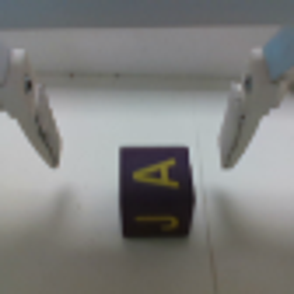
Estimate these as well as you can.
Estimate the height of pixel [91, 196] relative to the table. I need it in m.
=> 0.000
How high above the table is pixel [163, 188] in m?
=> 0.033
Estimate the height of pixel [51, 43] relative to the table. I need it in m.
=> 0.025
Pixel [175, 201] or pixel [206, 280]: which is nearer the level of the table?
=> pixel [206, 280]
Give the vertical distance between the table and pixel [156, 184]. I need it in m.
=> 0.033
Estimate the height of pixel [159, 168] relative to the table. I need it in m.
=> 0.034
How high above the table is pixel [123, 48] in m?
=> 0.023
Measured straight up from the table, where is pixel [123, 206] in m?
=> 0.029
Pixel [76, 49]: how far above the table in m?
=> 0.021
